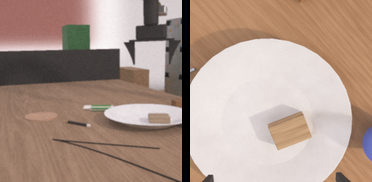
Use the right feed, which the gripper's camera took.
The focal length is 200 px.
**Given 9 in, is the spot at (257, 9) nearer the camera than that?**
no

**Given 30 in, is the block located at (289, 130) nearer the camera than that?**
yes

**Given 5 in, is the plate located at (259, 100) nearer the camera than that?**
no

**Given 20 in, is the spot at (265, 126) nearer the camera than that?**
yes

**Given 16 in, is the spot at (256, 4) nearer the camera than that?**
yes

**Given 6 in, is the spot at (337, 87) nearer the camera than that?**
no

